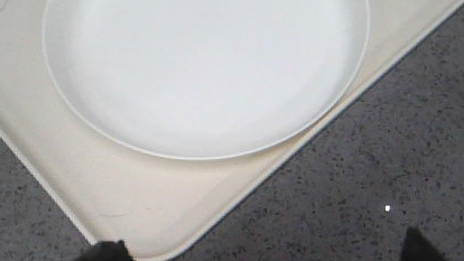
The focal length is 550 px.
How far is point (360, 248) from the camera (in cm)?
27.8
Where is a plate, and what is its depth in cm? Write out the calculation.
Pixel: (203, 36)
Edge pixels: (43, 36), (367, 36)
Size in the image = 367 - 43 = 324 px
Real size ≈ 18.3 cm
Distance from the camera = focal length × real size / size in the image = 550 × 18.3 / 324 = 31.1 cm
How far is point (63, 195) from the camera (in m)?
0.290
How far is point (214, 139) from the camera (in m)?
0.301
